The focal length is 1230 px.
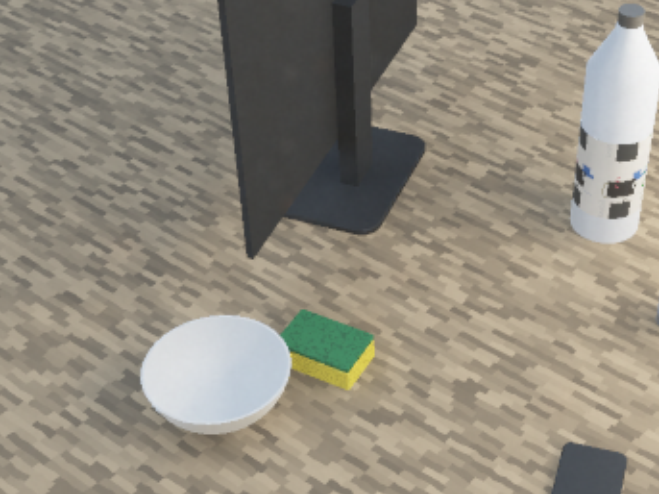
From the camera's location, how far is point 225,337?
55.10 inches

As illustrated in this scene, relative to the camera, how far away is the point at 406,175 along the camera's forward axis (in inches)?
64.82

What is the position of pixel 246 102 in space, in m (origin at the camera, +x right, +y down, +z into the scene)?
(-0.086, -0.152, 1.309)

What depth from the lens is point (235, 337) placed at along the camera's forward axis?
1.398 metres

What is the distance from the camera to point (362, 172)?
1.636 metres

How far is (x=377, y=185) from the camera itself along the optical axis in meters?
1.633

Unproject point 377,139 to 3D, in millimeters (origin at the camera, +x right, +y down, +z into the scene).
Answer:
(67, -149, 1711)

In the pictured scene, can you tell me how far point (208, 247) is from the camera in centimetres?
156.9

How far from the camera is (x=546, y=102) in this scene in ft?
5.841

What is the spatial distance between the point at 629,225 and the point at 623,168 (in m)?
0.099

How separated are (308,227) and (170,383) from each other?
315 mm

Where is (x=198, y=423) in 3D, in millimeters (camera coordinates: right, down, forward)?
(-132, 180, 1275)

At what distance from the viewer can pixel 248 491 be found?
127.7 cm

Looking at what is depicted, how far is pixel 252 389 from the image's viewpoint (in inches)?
54.19
